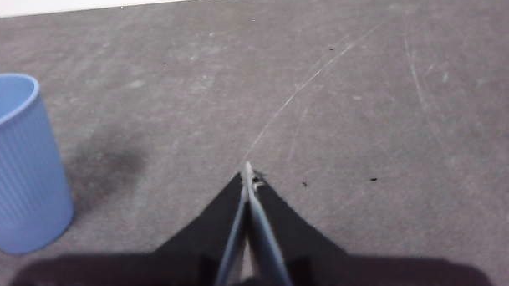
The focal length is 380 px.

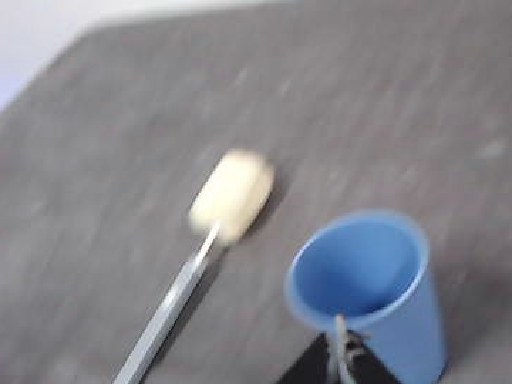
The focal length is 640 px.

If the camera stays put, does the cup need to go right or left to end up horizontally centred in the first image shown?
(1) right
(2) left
1
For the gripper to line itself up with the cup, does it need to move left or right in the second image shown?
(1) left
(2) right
2
